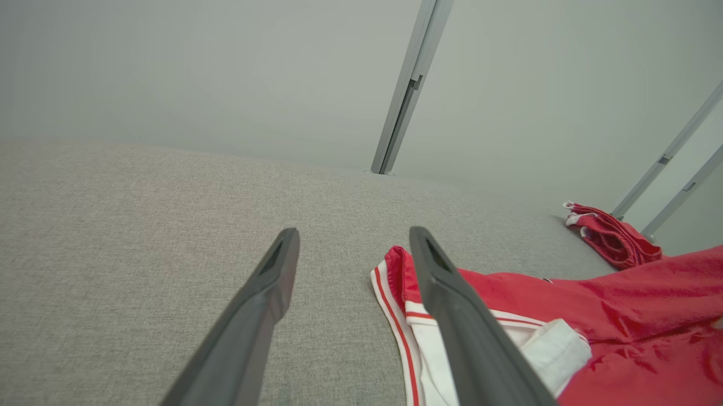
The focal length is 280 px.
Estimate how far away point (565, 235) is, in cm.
43.7
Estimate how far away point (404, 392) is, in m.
0.179
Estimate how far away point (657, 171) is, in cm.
97.0
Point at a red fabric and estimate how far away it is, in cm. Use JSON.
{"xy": [611, 235], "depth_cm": 41.0}
